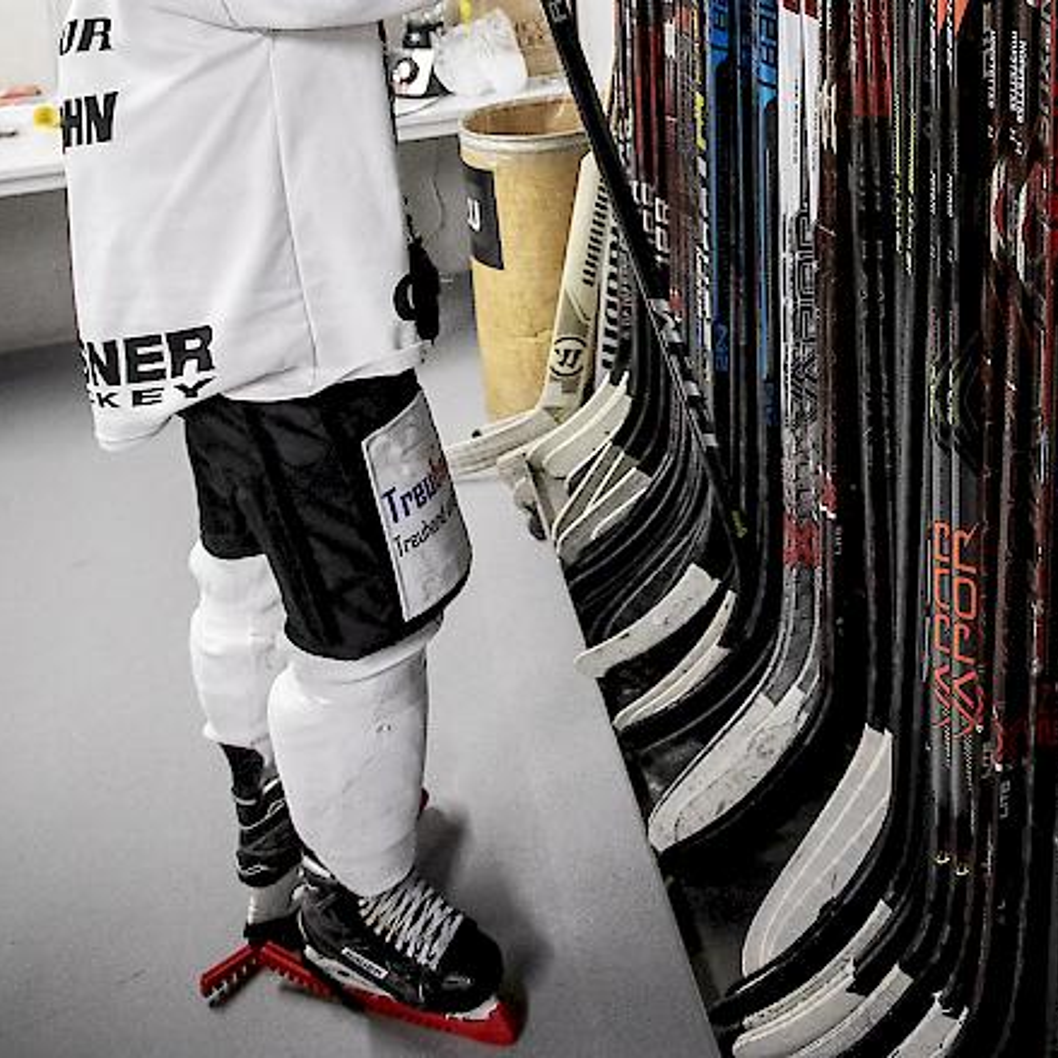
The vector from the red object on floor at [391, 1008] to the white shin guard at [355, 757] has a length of 0.36 meters.
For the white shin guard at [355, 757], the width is 0.16 meters.
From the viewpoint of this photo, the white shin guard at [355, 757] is 2.83 meters away.
